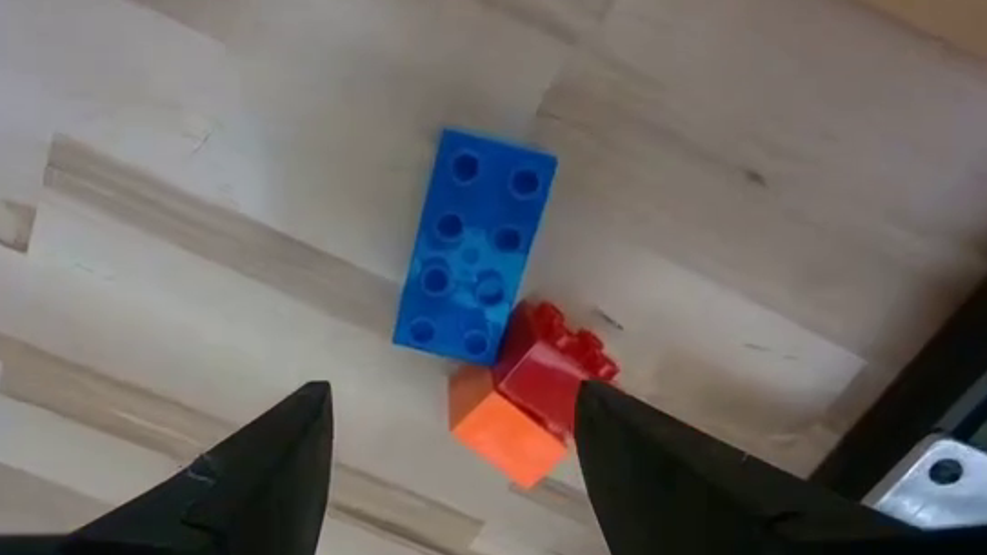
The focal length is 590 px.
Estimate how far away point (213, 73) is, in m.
0.170
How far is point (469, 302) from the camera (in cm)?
16.9
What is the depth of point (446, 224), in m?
0.161
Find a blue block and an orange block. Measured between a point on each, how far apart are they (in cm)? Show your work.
Blue block: at (493, 175), depth ~ 15.7 cm
Orange block: at (497, 430), depth ~ 17.5 cm
Gap across the image ~ 7.1 cm
Depth gap = 17.5 - 15.7 = 1.8 cm
Straight-line distance = sqrt(gap across the image**2 + depth gap**2) = sqrt(7.1**2 + 1.8**2) = 7.3 cm
